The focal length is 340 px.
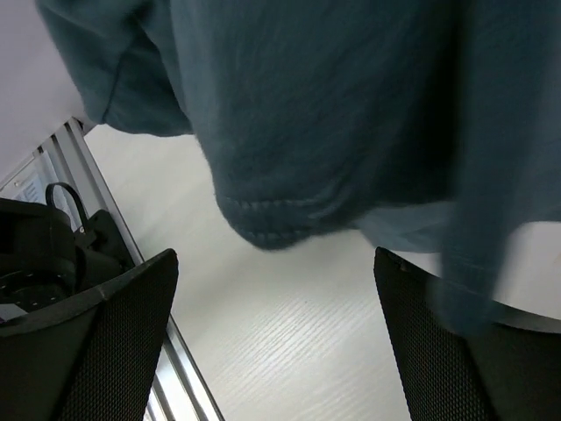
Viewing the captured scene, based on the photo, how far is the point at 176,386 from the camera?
1.079 ft

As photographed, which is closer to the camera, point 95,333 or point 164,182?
point 95,333

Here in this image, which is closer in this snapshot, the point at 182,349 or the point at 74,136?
the point at 182,349

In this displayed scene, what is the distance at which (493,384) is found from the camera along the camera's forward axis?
69 mm

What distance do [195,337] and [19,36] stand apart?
1.489ft

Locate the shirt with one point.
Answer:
(351, 115)

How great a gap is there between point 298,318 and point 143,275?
22.1 centimetres

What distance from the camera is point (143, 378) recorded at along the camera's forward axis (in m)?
0.112

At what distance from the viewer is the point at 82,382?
3.08 inches

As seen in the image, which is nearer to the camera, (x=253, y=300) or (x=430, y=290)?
(x=430, y=290)

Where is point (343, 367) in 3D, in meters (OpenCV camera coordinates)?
(0.054, 0.130, 0.285)

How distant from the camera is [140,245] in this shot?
0.407m

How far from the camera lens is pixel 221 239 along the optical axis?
0.370 meters

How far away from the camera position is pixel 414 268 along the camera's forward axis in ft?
0.394

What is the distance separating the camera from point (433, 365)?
9.5 cm

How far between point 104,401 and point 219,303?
0.262 meters

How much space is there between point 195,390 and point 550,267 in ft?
1.048

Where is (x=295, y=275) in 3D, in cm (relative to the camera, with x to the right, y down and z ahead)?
(1.6, 6.1, 32.7)
